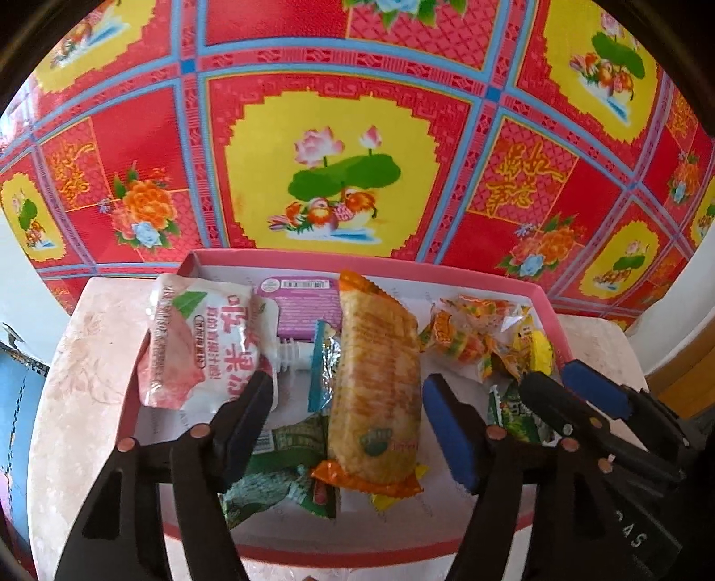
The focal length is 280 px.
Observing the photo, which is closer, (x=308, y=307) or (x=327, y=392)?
(x=327, y=392)

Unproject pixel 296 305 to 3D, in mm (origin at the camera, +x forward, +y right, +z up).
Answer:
(165, -30, 0)

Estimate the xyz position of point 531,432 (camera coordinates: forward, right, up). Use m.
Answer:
(0.116, 0.105, -0.072)

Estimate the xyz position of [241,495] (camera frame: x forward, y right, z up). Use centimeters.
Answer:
(8.6, -4.3, -7.8)

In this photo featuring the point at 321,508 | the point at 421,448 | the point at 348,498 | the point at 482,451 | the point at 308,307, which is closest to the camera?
the point at 482,451

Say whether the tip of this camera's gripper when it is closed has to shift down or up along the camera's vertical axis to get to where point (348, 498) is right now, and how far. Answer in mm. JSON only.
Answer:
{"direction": "down", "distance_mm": 67}

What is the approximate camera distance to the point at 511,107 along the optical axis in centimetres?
9.3

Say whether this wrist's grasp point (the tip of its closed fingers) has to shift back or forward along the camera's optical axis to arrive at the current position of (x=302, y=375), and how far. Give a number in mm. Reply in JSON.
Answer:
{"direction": "forward", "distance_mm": 21}

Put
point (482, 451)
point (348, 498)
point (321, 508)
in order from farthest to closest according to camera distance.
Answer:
point (348, 498) → point (321, 508) → point (482, 451)

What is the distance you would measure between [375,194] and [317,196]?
0.106 ft

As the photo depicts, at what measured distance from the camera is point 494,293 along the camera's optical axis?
0.661 ft

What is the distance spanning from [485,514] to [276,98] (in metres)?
0.17

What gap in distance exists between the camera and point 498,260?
18.2 cm

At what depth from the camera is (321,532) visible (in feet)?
0.34

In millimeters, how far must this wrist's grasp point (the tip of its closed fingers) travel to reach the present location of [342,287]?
45

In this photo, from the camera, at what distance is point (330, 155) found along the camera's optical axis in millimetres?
125

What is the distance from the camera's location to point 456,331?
16.3 cm

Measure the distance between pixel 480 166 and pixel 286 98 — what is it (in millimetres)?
108

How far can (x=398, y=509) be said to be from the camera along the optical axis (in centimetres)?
11.6

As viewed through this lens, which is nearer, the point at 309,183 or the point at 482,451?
the point at 482,451

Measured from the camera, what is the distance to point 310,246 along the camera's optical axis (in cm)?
17.5

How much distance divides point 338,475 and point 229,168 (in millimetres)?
156

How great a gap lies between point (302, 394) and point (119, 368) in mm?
134

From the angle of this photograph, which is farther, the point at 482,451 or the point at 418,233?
the point at 418,233

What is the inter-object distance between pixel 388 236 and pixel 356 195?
0.120 feet

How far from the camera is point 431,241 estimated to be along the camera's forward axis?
172mm

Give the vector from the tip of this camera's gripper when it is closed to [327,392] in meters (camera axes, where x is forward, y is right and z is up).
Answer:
(0.003, -0.009, -0.010)
